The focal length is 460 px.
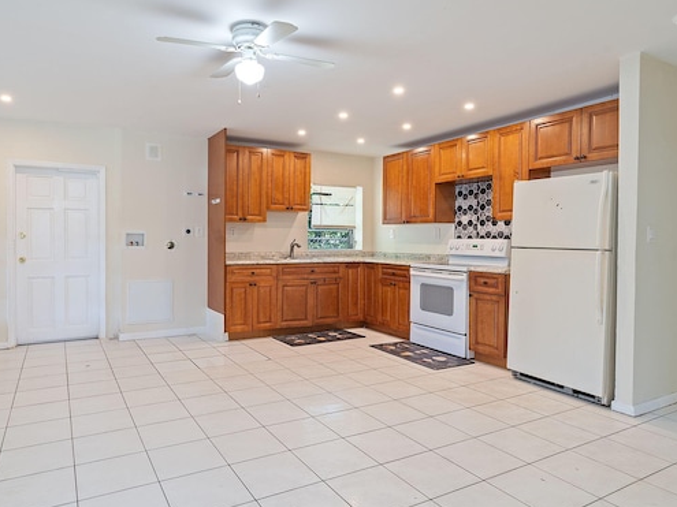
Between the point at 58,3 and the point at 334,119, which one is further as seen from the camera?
the point at 334,119

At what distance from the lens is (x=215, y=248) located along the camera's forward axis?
17.6 ft

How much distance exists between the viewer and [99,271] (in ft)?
16.8

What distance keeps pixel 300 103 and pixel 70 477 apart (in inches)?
134

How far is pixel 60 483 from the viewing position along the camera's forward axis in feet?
6.94

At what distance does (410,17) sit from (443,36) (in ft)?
1.18

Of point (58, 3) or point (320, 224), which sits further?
point (320, 224)

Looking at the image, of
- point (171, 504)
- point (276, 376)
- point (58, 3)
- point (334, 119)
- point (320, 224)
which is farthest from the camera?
point (320, 224)

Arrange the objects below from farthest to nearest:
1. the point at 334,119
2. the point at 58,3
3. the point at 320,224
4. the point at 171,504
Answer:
the point at 320,224, the point at 334,119, the point at 58,3, the point at 171,504

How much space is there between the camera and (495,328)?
4423 mm

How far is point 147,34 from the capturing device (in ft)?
9.09

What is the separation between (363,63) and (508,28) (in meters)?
0.97

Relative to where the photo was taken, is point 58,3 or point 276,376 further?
point 276,376

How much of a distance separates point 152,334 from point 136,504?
3602 mm

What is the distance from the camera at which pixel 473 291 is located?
4637 millimetres

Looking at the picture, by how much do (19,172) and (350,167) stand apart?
419cm

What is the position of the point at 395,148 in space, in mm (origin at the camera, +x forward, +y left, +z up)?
(6303, -759, 1426)

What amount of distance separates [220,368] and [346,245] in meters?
3.21

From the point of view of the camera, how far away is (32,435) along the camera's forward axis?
8.57 feet

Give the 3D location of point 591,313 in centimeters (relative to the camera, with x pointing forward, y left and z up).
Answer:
(349, -182, -44)

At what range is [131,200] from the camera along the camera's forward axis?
5.19 metres

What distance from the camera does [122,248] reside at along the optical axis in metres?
5.15

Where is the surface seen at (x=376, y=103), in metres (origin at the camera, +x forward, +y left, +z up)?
(4.29, -0.34, 1.39)
